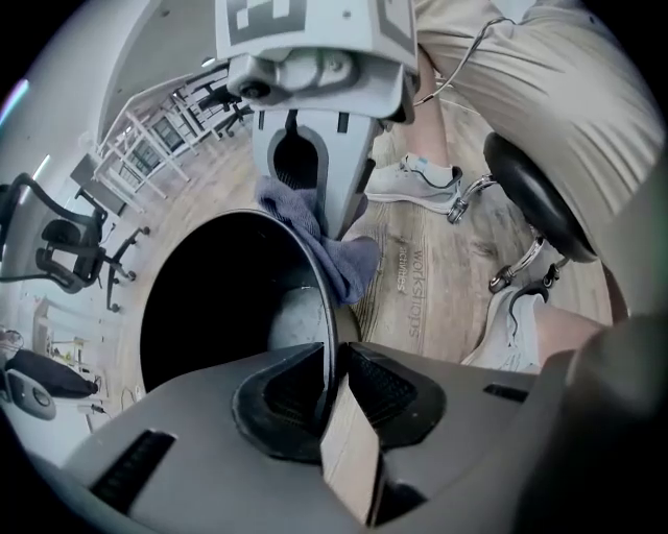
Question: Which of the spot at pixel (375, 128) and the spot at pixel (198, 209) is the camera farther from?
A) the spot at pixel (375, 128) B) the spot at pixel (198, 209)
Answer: B)

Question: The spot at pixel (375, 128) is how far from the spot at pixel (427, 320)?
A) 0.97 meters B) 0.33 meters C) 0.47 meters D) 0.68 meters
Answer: B)

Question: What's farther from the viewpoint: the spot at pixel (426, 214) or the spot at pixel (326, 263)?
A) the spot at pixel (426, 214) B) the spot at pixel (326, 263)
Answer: A)

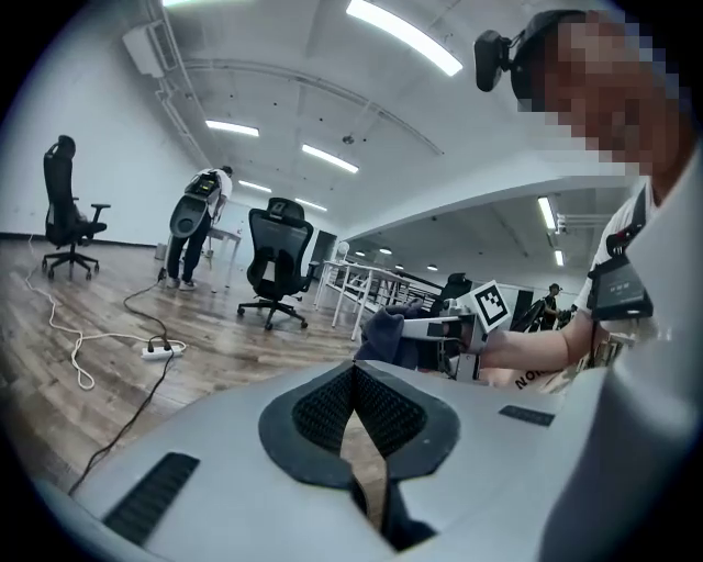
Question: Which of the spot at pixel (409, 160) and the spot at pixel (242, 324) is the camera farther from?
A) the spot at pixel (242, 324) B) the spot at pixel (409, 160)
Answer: B)

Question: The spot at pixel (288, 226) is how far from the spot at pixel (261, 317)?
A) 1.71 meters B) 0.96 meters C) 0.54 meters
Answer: B)

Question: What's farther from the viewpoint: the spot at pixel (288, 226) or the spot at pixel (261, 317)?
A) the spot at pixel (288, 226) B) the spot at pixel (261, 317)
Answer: B)

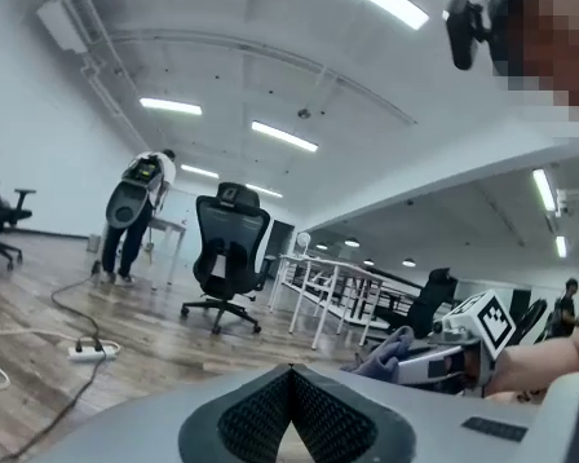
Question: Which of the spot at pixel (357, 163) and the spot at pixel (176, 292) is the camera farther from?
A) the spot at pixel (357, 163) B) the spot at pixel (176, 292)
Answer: A)

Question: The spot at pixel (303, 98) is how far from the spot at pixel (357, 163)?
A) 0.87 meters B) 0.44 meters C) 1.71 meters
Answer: C)

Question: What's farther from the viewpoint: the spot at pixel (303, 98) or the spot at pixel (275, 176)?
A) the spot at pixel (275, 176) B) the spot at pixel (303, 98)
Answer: A)

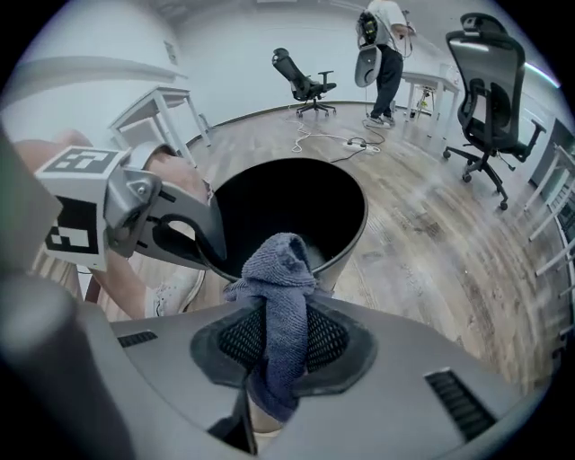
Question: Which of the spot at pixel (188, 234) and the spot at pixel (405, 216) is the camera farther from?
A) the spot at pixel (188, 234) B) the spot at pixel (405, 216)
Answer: A)

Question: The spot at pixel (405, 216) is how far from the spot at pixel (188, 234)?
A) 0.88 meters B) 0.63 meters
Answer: A)

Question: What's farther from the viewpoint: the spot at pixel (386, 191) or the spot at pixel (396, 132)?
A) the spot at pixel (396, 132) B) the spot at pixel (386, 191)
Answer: A)

